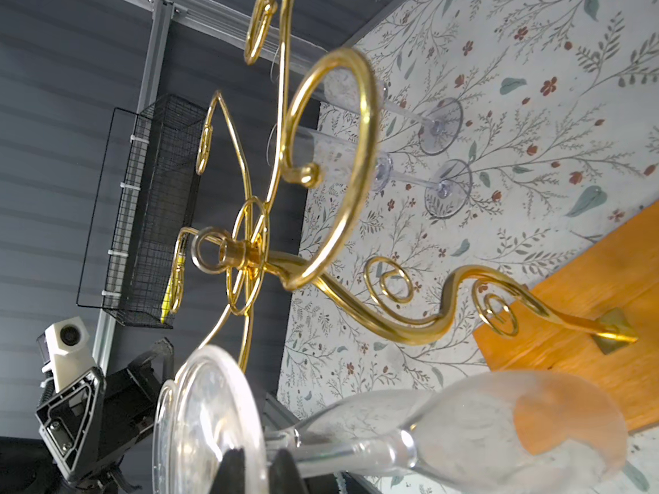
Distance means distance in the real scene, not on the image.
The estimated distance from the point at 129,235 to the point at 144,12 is four hundred twenty-eight millimetres.
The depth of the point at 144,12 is seven hundred twenty-seven millimetres.
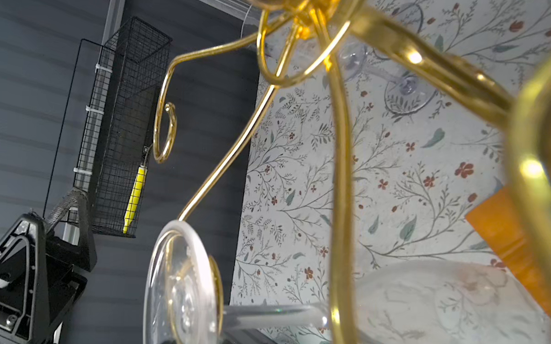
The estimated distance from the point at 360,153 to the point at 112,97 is four hundred ninety-nine millimetres.
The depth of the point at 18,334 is one hundred sixty-nine millimetres.
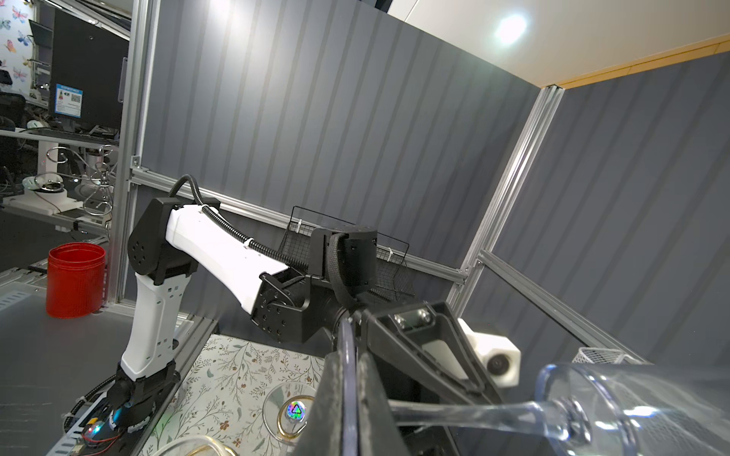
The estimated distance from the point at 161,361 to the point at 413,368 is five hundred thirty-seven millimetres.
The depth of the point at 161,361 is four hundred seventy-eight millimetres.
